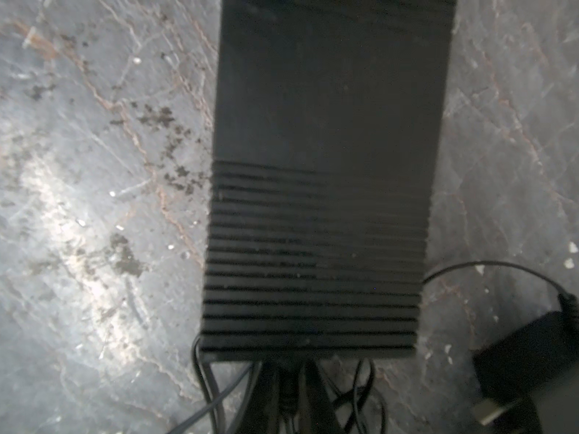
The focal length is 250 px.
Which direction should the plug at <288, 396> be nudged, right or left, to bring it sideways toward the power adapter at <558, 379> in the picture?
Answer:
right
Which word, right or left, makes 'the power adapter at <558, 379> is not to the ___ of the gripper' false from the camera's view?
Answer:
right
